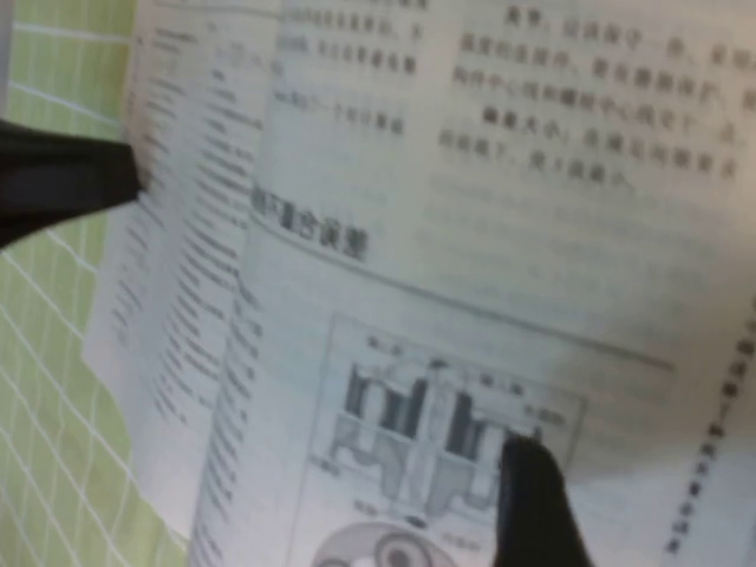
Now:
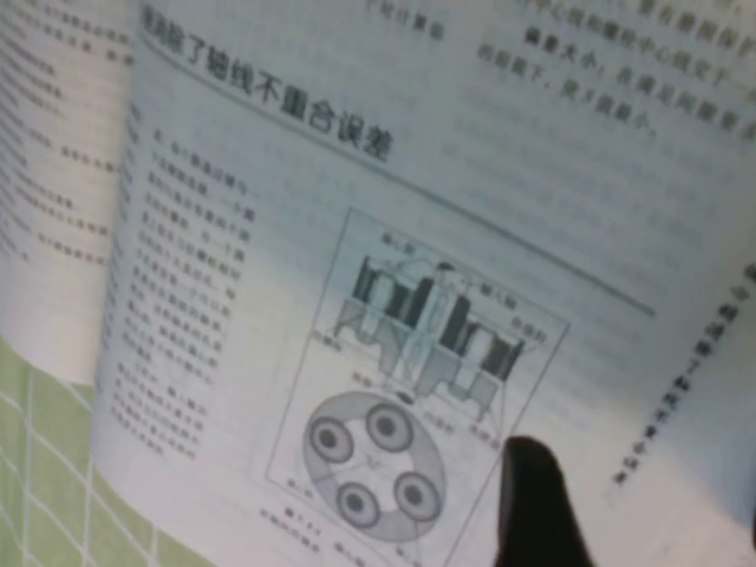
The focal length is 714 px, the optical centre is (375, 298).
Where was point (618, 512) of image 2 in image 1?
out of view
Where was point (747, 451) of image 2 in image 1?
out of view
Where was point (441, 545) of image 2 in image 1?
out of view
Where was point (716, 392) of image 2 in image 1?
out of view
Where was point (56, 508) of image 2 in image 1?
out of view
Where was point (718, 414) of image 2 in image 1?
out of view
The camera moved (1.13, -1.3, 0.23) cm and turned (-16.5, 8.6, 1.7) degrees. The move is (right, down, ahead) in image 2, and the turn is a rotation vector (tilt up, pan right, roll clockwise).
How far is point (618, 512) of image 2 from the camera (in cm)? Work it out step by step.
In image 1: out of view, so can't triangulate
Depth by eye: about 14.2 cm
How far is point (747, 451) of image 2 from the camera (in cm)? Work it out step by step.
In image 1: out of view, so can't triangulate
Depth by eye: about 12.7 cm
